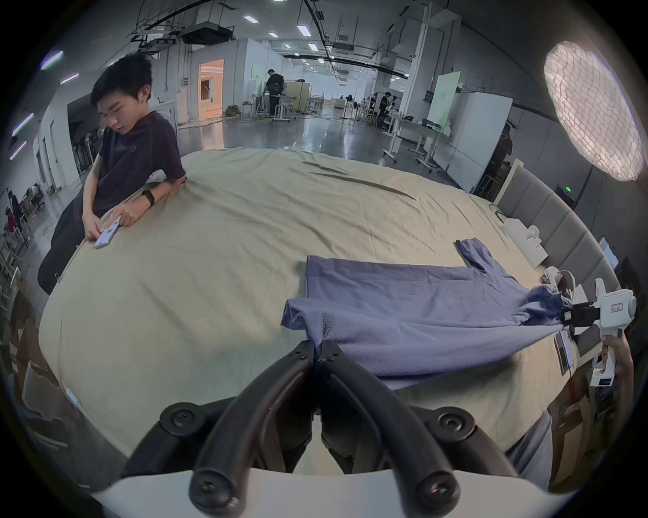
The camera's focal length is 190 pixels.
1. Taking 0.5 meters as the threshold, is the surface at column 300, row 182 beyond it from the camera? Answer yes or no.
yes
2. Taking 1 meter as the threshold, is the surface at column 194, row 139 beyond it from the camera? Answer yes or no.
yes
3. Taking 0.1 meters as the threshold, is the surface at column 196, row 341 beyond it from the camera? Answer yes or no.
yes
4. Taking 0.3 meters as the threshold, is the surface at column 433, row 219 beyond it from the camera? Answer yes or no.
yes
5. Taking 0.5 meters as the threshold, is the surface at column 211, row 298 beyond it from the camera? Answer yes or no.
no
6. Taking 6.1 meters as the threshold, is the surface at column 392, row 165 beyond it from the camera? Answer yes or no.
no
